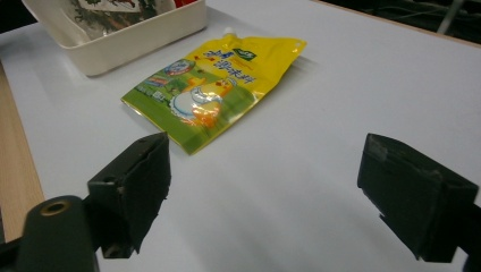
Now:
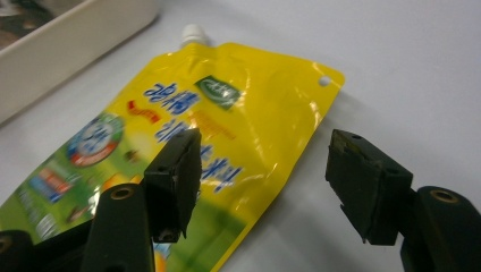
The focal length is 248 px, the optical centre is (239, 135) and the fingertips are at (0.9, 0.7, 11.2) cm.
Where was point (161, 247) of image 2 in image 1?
[219, 99]
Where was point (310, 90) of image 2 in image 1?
[291, 48]
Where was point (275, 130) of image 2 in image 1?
[272, 65]
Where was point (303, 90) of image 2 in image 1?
[287, 49]
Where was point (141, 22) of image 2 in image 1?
[197, 26]
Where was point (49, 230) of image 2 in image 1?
[159, 96]
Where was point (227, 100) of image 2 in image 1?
[249, 56]
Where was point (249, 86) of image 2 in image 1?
[259, 52]
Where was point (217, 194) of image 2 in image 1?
[245, 84]
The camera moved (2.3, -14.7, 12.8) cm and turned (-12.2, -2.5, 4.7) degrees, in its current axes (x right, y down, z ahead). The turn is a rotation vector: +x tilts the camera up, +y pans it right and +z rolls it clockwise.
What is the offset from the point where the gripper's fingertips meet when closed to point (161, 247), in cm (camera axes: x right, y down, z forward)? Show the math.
In image 1: (219, 99)
Lens distortion: small
With the camera's turn undone = (219, 99) rotated by (12.2, 2.5, -4.7) degrees = (224, 44)
Shift in y = 44 − 247 = -203 px
Pixels from centre = 44 − 135 = -91 px
Depth = (focal length × move down − pixels from centre × move ahead) / shift = (248 × (-14.7) − (-91) × 12.8) / (-203) = (-3645.6 − (-1164.8)) / (-203) = -2480.8 / (-203) = 12.2 cm
Right of the camera = (x − centre x) × depth / focal length = (161 − 239) × 12.2 / 248 = -3.8 cm
Down from the camera = (y − centre y) × depth / focal length = (247 − 135) × 12.2 / 248 = 5.5 cm
From the fingertips = (right, down, depth) − fingertips = (-3.8, 5.5, 12.2) − (0.9, 0.7, 11.2) = (-4.7, 4.8, 1.0) cm
Would closing now pinch that exact spot? no
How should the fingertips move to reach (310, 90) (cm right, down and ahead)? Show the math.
In image 1: (291, 48)
Lens distortion: small
With the camera's turn undone = (291, 48) rotated by (12.2, 2.5, -4.7) degrees = (298, -24)
Shift in y = -24 − 90 = -114 px
Pixels from centre = -24 − 135 = -159 px
Depth = (focal length × move down − pixels from centre × move ahead) / shift = (248 × (-14.7) − (-159) × 12.8) / (-114) = (-3645.6 − (-2035.2)) / (-114) = -1610.4 / (-114) = 14.1 cm
Right of the camera = (x − centre x) × depth / focal length = (310 − 239) × 14.1 / 248 = 4.0 cm
Down from the camera = (y − centre y) × depth / focal length = (90 − 135) × 14.1 / 248 = -2.6 cm
From the fingertips = (right, down, depth) − fingertips = (4.0, -2.6, 14.1) − (0.9, 0.7, 11.2) = (3.1, -3.3, 2.9) cm
Would closing now pinch that exact spot? no
